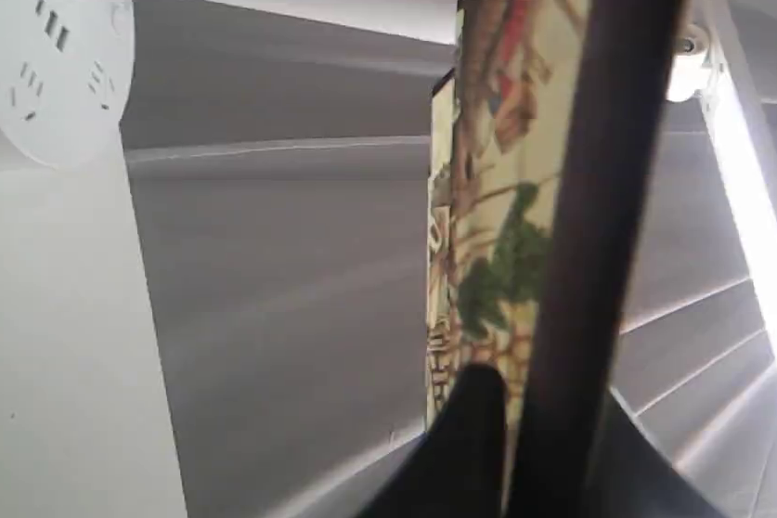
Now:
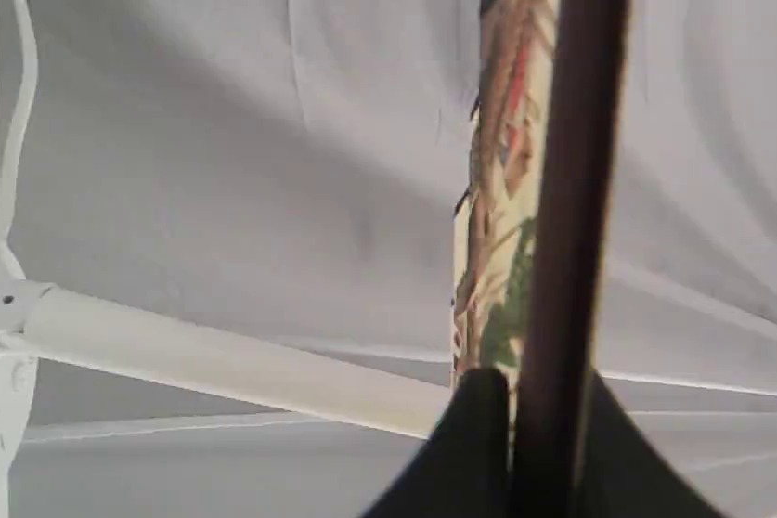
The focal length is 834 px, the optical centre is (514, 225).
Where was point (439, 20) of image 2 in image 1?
out of view
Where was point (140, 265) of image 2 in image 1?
out of view
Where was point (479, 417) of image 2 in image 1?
on the gripper
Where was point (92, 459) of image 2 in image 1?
[188, 181]
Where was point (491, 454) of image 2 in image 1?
on the gripper
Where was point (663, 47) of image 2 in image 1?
out of view
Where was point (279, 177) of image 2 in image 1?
out of view
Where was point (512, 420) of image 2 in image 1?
on the gripper
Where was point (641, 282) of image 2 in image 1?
out of view
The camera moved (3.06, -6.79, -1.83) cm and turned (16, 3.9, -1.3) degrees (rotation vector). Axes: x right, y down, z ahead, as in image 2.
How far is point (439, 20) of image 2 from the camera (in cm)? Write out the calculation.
In image 1: out of view, so can't triangulate
Estimated depth ≈ 122.4 cm
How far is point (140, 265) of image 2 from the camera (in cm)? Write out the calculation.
In image 1: out of view, so can't triangulate
Estimated depth ≈ 115.4 cm
